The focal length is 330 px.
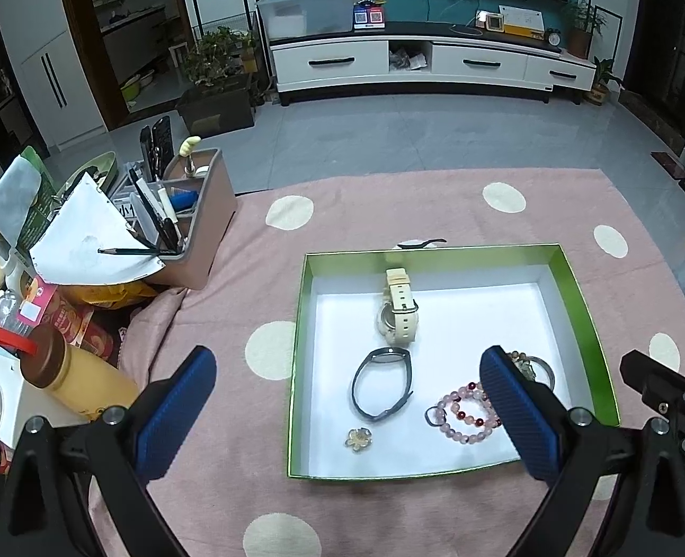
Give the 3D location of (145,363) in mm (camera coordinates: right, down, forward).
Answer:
(-226, 102, 317)

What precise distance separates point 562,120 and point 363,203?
5.977ft

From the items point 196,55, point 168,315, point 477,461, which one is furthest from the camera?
point 196,55

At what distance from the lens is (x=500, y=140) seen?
132.4cm

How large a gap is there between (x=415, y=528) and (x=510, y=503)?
0.300ft

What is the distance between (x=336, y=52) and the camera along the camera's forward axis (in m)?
1.36

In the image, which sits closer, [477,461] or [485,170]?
[477,461]

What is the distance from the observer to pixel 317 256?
315 millimetres

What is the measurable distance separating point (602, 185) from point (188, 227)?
0.70 m

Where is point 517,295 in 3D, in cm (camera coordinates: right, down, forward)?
(20.7, 2.4, 34.6)

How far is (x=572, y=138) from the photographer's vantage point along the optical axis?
1.34 meters

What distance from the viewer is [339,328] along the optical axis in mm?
345

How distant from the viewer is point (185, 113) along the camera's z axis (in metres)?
1.37

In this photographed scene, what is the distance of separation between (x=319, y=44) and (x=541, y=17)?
1493 mm

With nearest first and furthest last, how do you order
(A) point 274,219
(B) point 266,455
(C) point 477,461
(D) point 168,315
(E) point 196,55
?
(C) point 477,461 < (B) point 266,455 < (D) point 168,315 < (A) point 274,219 < (E) point 196,55

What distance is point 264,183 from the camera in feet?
4.02

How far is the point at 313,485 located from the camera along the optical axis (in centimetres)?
25.4

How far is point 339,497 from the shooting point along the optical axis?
245 mm

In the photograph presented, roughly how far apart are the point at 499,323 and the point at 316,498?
260mm

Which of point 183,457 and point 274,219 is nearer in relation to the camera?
point 183,457

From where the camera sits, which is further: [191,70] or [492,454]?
[191,70]

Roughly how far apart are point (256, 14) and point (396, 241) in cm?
180.4

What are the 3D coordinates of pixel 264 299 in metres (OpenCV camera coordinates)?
(-0.092, 0.025, 0.375)
